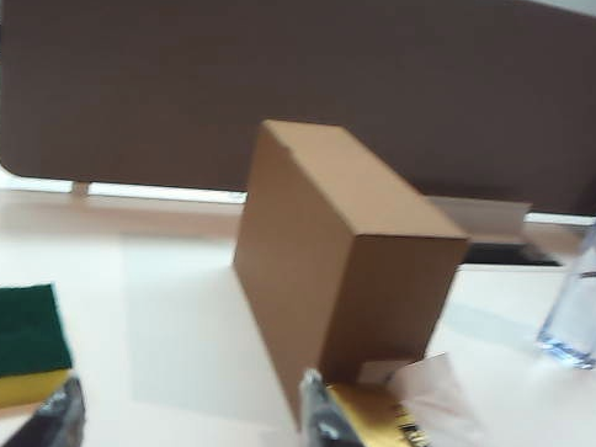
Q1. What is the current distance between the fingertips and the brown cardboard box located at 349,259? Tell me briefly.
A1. My estimate: 11.4 inches.

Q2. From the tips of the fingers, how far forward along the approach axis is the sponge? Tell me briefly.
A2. 8.9 inches along the approach axis.

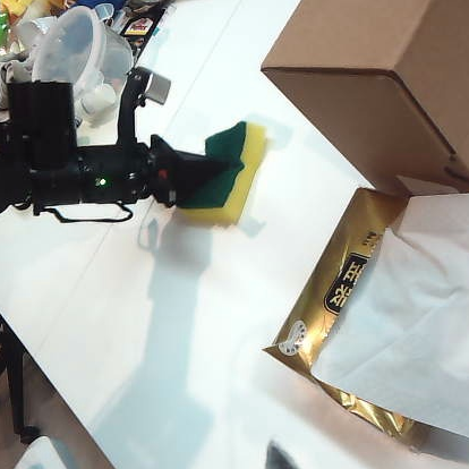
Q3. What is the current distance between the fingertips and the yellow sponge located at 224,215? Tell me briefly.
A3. My estimate: 17.3 inches.

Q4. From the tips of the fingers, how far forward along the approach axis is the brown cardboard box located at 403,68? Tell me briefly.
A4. 6.7 inches along the approach axis.

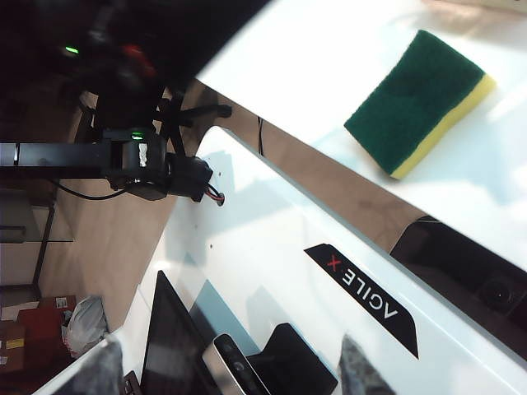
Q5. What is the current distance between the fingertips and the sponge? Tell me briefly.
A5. My estimate: 10.8 inches.

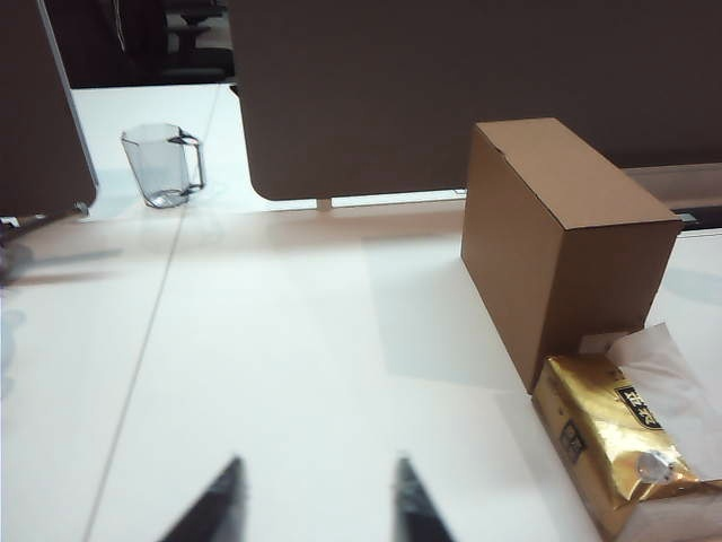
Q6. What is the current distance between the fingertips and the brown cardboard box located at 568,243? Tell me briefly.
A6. My estimate: 12.7 inches.

